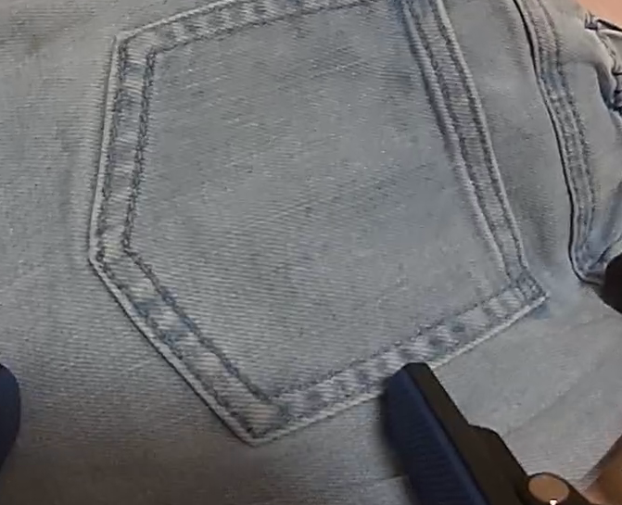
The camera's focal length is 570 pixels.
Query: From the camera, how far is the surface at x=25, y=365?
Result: 9.6 cm
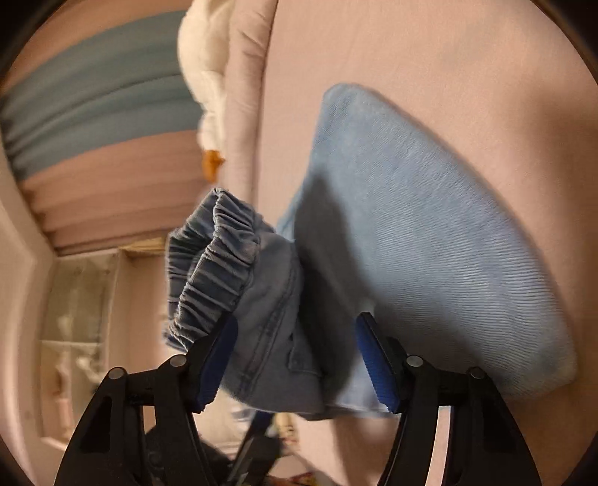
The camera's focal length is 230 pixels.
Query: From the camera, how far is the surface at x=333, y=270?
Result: 14.8 cm
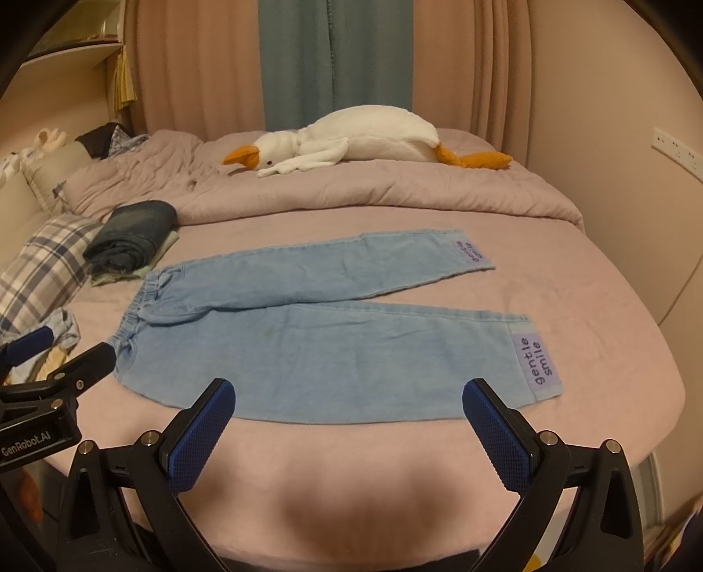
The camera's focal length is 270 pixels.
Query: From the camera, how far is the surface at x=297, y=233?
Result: 54.9 cm
